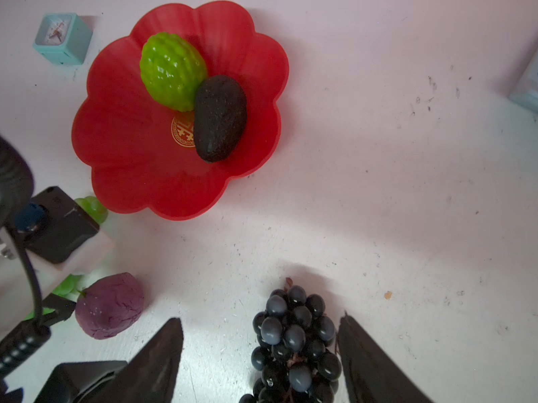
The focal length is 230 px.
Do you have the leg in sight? No
